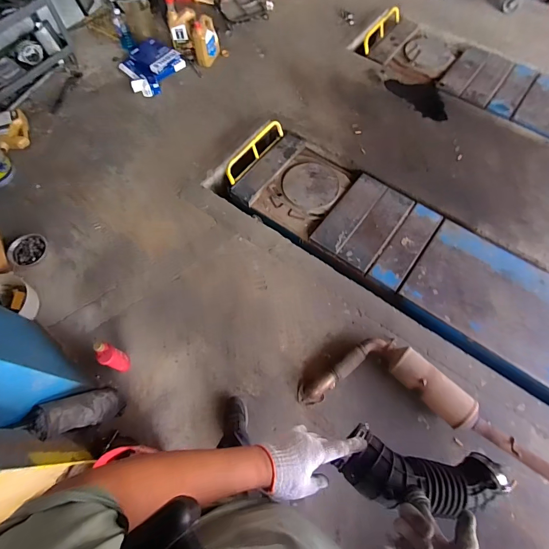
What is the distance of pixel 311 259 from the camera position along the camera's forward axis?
1824 mm

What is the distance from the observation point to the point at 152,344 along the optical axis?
1.68m

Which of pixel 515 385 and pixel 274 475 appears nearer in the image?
pixel 274 475

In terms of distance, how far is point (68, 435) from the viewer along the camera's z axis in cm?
136.8

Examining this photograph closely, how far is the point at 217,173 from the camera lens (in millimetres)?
2118

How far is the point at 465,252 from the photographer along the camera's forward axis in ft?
6.10

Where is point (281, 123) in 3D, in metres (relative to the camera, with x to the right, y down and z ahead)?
(0.048, -0.995, 2.275)

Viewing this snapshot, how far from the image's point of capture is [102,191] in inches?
80.69

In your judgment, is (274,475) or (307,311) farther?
(307,311)

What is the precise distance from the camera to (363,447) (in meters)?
0.59

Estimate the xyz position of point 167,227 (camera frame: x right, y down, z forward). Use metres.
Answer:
(-0.598, -0.265, 1.932)

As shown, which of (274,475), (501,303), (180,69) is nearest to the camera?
(274,475)

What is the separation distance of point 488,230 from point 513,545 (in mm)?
1504

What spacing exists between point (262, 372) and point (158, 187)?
4.061 feet

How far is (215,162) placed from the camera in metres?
2.15

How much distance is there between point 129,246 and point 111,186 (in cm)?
44.1

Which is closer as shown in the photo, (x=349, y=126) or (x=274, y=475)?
(x=274, y=475)

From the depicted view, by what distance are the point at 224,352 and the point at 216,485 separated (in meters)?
1.20

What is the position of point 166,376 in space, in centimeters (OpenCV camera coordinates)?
(-50.8, 48.3, 162.7)

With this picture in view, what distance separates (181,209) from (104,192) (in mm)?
496

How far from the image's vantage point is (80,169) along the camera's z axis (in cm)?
211.7

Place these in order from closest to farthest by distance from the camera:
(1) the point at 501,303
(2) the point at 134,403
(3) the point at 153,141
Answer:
(2) the point at 134,403, (1) the point at 501,303, (3) the point at 153,141

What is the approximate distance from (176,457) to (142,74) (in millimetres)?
2722
